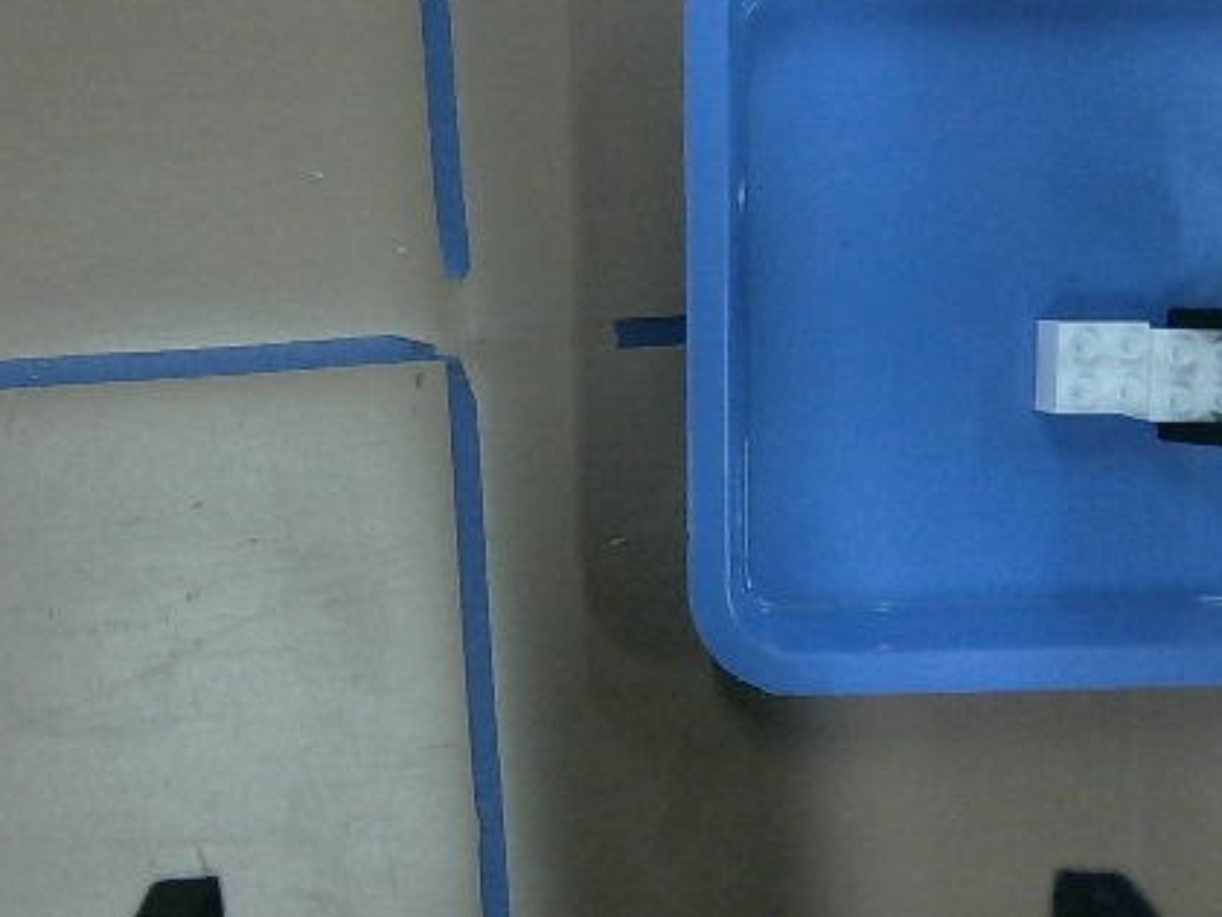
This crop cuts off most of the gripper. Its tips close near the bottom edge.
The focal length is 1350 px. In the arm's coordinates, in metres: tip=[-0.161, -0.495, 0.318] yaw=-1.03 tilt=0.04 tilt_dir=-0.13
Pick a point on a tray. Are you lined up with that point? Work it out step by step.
Tray: pixel (981, 114)
Spot straight below the gripper: (551, 498)
Offset right in the image ≈ 0.154 m
Offset up in the image ≈ 0.135 m
Image right, in the arm's axes = (cos(yaw), sin(yaw)) = (cos(-1.03), sin(-1.03)) = (0.515, -0.857)
Image up, in the arm's axes = (-sin(yaw), cos(yaw)) = (0.857, 0.515)
Move = offset right × image right + offset up × image up = 0.154 × (0.515, -0.857) + 0.135 × (0.857, 0.515) = (0.195, -0.062) m
Goal = tip + move = (-0.161, -0.495) + (0.195, -0.062) = (0.034, -0.557) m
Length of the move = √(0.195² + (-0.062)²) = 0.205 m
Lined up (within 0.02 m)? 0.205 ≥ 0.02, so no
